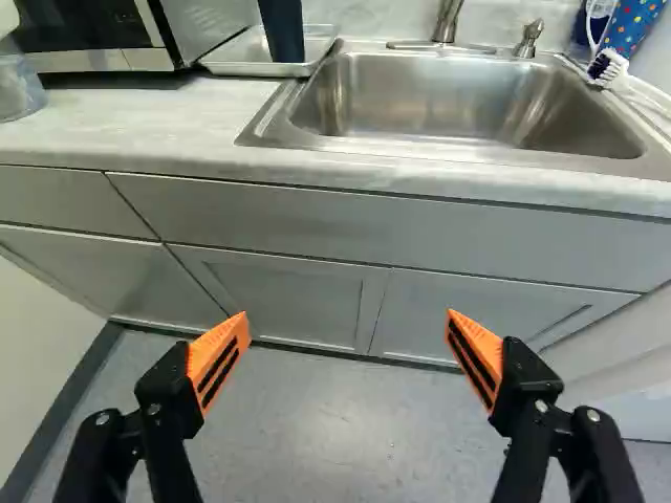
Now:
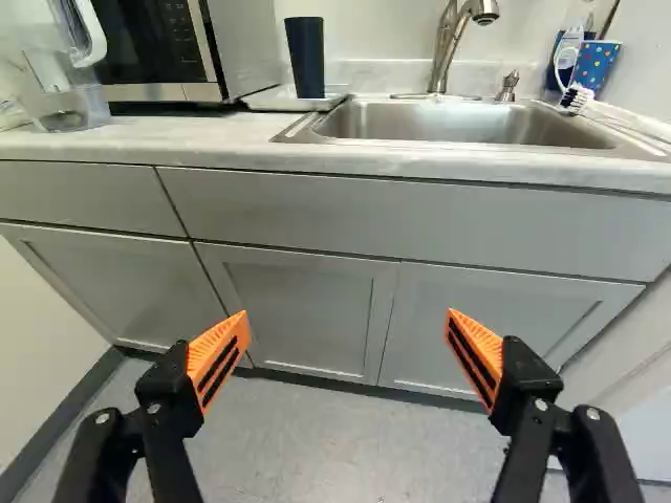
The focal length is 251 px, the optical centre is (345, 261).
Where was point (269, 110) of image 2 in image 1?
[236, 75]
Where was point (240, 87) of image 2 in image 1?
[197, 42]
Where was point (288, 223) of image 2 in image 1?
[268, 231]
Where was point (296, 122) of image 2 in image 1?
[268, 101]
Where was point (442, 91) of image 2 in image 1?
[450, 41]
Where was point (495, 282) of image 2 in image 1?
[487, 286]
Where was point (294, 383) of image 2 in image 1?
[289, 351]
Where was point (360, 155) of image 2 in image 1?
[344, 169]
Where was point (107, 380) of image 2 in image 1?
[110, 353]
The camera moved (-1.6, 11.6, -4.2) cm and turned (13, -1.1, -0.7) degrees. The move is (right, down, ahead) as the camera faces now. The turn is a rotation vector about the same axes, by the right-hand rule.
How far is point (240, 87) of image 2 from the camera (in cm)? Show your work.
Match in image 1: (197, 42)
Lens distortion: small
Without the rotation = (197, 42) rotated by (-13, 1.1, 0.7) degrees = (226, 127)
Parallax in y = 127 - 87 = 40 px
Pixels from centre = 127 - 261 = -134 px
Depth = (focal length * move down - pixels from centre * move ahead) / parallax = (251 * 11.6 - (-134) * (-4.2)) / 40 = (2911.6 - 562.8) / 40 = 2348.8 / 40 = 58.7 cm
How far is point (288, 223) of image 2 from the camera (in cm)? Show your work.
Match in image 1: (268, 231)
Lens distortion: small
Without the rotation = (268, 231) rotated by (-13, 1.1, 0.7) degrees = (273, 287)
Parallax in y = 287 - 223 = 64 px
Pixels from centre = 287 - 261 = 26 px
Depth = (focal length * move down - pixels from centre * move ahead) / parallax = (251 * 11.6 - 26 * (-4.2)) / 64 = (2911.6 - (-109.2)) / 64 = 3020.8 / 64 = 47.2 cm
